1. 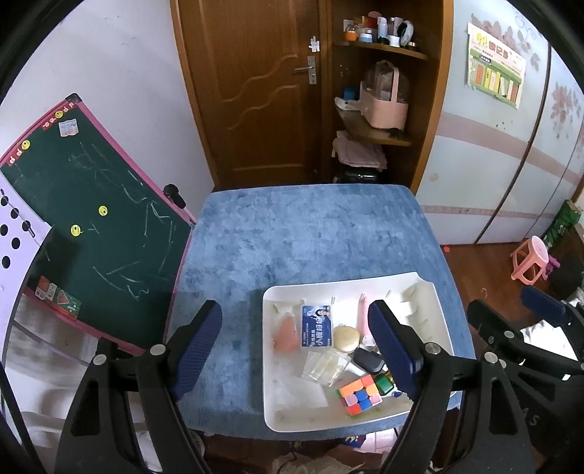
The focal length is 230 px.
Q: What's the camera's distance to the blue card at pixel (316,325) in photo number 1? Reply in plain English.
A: I'd estimate 362 mm.
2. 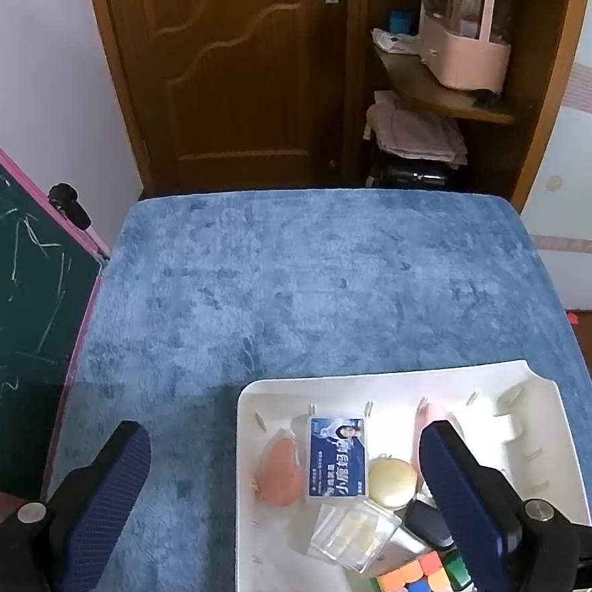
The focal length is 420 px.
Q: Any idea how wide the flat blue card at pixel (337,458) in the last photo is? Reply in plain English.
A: The flat blue card at pixel (337,458) in the last photo: about 51 mm.
